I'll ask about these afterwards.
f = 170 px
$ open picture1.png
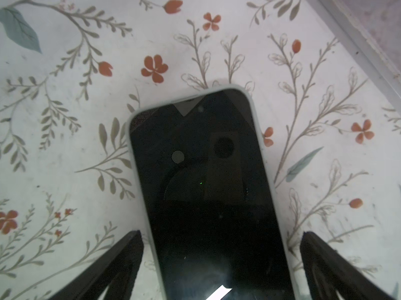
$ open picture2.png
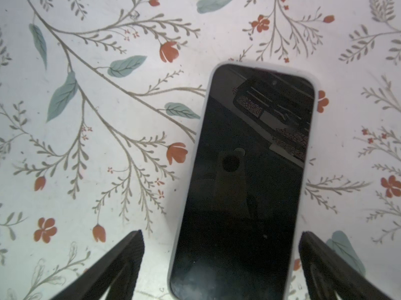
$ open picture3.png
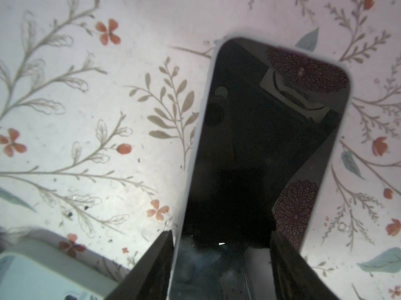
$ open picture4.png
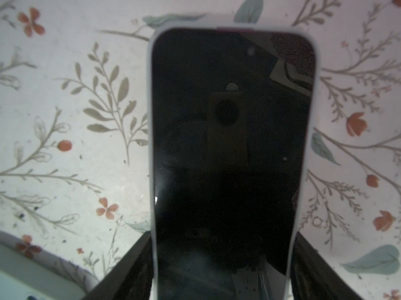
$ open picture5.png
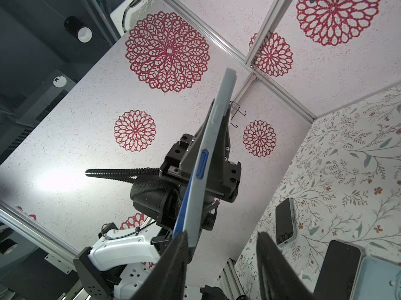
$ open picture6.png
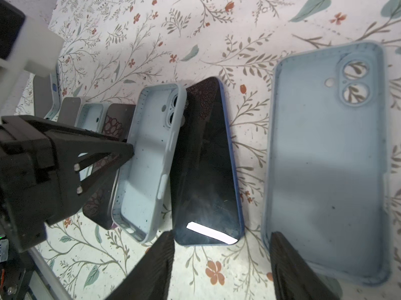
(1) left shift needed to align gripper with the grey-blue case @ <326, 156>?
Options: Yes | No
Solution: No
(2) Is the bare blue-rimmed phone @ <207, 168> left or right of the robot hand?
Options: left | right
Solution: left
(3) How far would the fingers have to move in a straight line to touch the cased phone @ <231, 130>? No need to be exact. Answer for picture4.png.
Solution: 6 centimetres
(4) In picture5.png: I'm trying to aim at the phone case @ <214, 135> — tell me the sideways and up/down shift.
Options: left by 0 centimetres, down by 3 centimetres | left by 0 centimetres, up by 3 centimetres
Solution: left by 0 centimetres, up by 3 centimetres
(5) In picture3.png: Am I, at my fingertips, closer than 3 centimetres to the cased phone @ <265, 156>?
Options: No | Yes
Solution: No
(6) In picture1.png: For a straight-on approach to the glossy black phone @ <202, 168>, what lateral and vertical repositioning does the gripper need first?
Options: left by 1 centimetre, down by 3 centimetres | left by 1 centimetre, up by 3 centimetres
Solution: left by 1 centimetre, up by 3 centimetres
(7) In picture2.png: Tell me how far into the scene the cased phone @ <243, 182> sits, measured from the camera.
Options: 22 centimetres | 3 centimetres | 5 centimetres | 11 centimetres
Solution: 11 centimetres
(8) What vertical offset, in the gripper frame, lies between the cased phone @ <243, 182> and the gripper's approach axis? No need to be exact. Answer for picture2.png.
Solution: Up by 2 centimetres
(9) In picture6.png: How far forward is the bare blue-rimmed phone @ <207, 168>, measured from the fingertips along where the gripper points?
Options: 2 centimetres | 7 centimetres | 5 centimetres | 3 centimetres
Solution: 7 centimetres
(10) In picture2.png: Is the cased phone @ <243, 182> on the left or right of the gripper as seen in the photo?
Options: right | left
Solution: right
